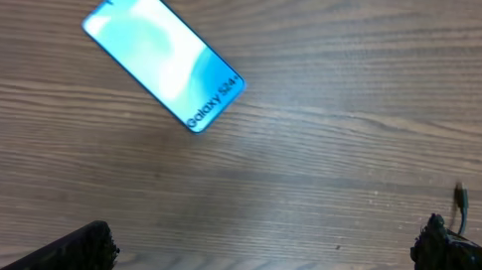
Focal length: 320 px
How far is it, along the gripper's heading, from the fingertips to the phone at 134,26? Give it in millimetres.
252
Please report the left/right offset of the phone at 134,26 from the gripper. Give it in millimetres.
left 133
Give the up/down error between the gripper's forward axis and the phone at 134,26, measured in the wrist camera view. Give it in millimetres.
up 21
